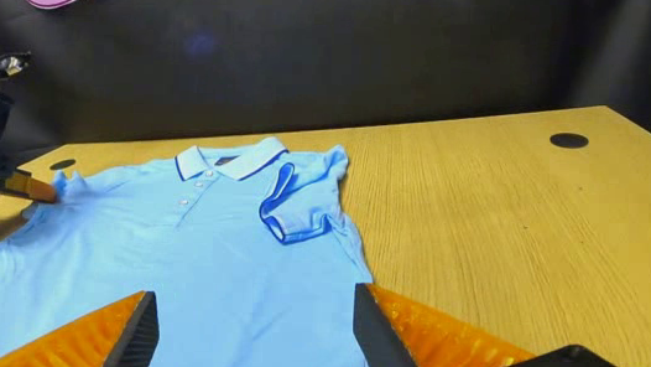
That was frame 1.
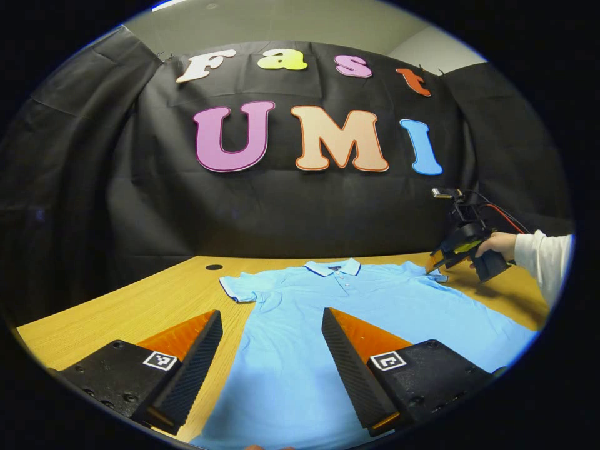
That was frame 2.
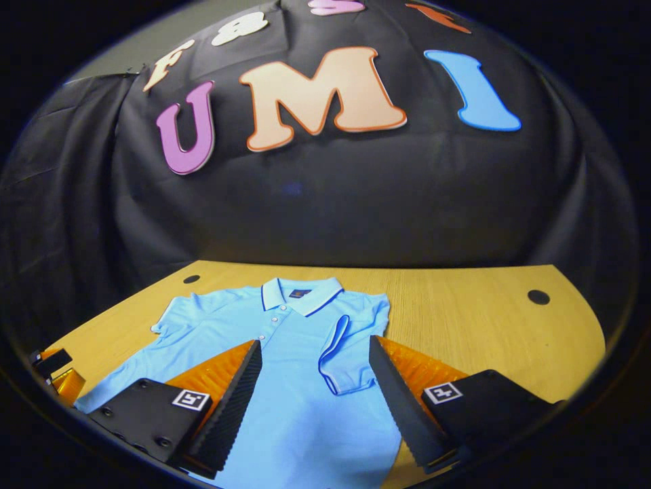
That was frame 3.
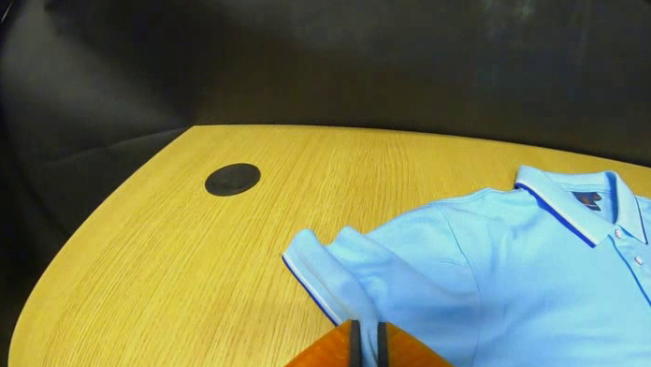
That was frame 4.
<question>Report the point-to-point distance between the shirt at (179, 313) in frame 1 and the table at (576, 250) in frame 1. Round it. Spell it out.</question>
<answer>thirty-two centimetres</answer>
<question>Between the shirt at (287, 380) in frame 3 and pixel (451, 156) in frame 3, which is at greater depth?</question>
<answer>pixel (451, 156) in frame 3</answer>
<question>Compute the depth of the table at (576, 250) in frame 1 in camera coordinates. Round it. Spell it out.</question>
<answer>twenty-eight centimetres</answer>
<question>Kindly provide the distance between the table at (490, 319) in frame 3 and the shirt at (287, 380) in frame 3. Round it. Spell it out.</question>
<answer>thirty-two centimetres</answer>
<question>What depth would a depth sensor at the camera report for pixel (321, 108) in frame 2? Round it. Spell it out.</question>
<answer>sixty-four centimetres</answer>
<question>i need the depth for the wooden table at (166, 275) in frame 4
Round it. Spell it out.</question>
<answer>seventeen centimetres</answer>
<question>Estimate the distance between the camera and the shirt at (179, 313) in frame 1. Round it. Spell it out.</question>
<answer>twenty-seven centimetres</answer>
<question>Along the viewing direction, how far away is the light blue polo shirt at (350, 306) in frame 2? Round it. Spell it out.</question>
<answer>thirty centimetres</answer>
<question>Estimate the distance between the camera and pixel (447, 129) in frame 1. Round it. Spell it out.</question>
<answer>fifty-eight centimetres</answer>
